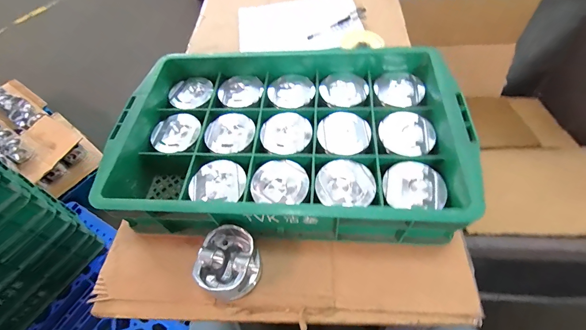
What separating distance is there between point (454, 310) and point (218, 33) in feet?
2.569

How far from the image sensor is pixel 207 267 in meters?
0.388

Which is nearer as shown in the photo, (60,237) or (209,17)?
(209,17)

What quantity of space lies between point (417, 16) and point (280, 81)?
1.871ft

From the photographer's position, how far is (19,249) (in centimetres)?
80.1

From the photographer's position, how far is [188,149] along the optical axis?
0.485 meters

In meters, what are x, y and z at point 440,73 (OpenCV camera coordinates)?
(0.231, -0.144, 0.465)

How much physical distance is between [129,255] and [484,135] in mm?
889

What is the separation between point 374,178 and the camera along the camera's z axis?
0.418m

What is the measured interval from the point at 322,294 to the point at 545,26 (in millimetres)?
1068

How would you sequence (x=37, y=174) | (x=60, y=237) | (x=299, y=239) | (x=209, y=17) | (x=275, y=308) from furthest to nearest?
(x=37, y=174), (x=60, y=237), (x=209, y=17), (x=299, y=239), (x=275, y=308)

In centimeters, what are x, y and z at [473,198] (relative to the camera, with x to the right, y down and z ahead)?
(21.4, 4.0, 35.1)

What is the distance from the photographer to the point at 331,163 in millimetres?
436

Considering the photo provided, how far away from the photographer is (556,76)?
3.055ft

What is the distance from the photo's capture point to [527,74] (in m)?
0.999

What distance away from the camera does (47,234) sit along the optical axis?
0.846 metres

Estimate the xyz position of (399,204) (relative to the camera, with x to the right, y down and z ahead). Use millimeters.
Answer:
(141, 52, 393)

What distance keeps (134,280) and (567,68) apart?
1243 millimetres

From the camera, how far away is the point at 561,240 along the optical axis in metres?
0.440

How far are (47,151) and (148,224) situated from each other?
1032mm

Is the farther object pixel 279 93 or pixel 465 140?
pixel 279 93

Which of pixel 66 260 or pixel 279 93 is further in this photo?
pixel 66 260

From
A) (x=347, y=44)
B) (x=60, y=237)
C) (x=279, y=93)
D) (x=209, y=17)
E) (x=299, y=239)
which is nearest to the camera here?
(x=299, y=239)
